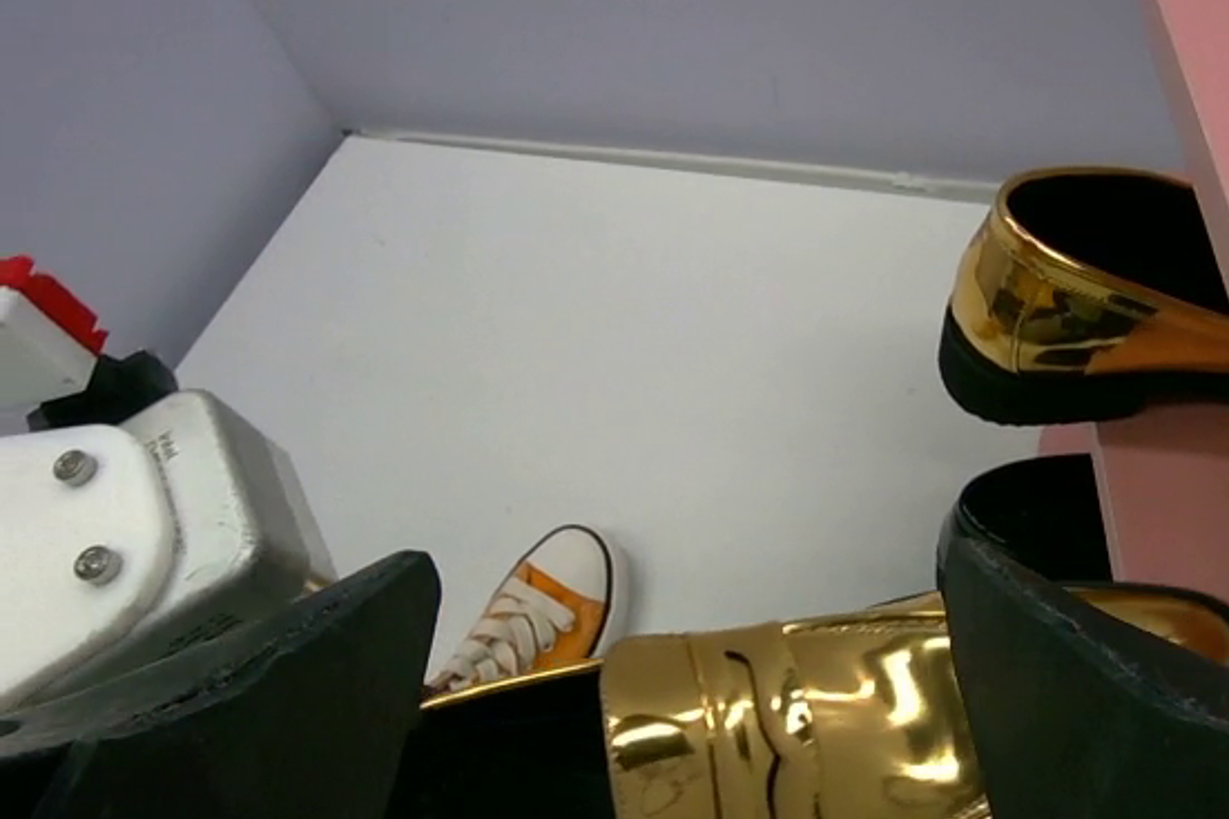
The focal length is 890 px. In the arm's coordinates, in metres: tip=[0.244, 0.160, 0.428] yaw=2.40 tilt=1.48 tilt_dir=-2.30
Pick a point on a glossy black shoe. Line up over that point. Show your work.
Glossy black shoe: at (1033, 509)
Going straight down, the gripper lands at: (783, 757)
Offset right in the image ~ 0.114 m
Offset up in the image ~ 0.158 m
Image right, in the arm's axes = (cos(yaw), sin(yaw)) = (cos(2.40), sin(2.40)) = (-0.737, 0.675)
Image up, in the arm's axes = (-sin(yaw), cos(yaw)) = (-0.675, -0.737)
Move = offset right * image right + offset up * image up = 0.114 * (-0.737, 0.675) + 0.158 * (-0.675, -0.737) = (-0.191, -0.039) m
New position = tip + move = (0.244, 0.160) + (-0.191, -0.039) = (0.053, 0.121) m
Distance to move = sqrt((-0.191)**2 + (-0.039)**2) = 0.195 m
Already lined up (within 0.02 m)? 0.195 >= 0.02, so no
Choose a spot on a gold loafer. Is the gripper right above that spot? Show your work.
Gold loafer: at (1087, 311)
Going straight down, the gripper lands at: (783, 757)
Offset right in the image ~ 0.120 m
Offset up in the image ~ 0.155 m
Image right, in the arm's axes = (cos(yaw), sin(yaw)) = (cos(2.40), sin(2.40)) = (-0.737, 0.675)
Image up, in the arm's axes = (-sin(yaw), cos(yaw)) = (-0.675, -0.737)
Move = offset right * image right + offset up * image up = 0.120 * (-0.737, 0.675) + 0.155 * (-0.675, -0.737) = (-0.193, -0.033) m
New position = tip + move = (0.244, 0.160) + (-0.193, -0.033) = (0.051, 0.127) m
Distance to move = sqrt((-0.193)**2 + (-0.033)**2) = 0.196 m
Lined up (within 0.02 m)? 0.196 >= 0.02, so no
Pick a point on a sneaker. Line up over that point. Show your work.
Sneaker: at (552, 612)
Going straight down, the gripper lands at: (783, 757)
Offset right in the image ~ -0.167 m
Offset up in the image ~ 0.160 m
Image right, in the arm's axes = (cos(yaw), sin(yaw)) = (cos(2.40), sin(2.40)) = (-0.737, 0.675)
Image up, in the arm's axes = (-sin(yaw), cos(yaw)) = (-0.675, -0.737)
Move = offset right * image right + offset up * image up = -0.167 * (-0.737, 0.675) + 0.160 * (-0.675, -0.737) = (0.015, -0.231) m
New position = tip + move = (0.244, 0.160) + (0.015, -0.231) = (0.259, -0.071) m
Distance to move = sqrt(0.015**2 + (-0.231)**2) = 0.231 m
Already lined up (within 0.02 m)? 0.231 >= 0.02, so no
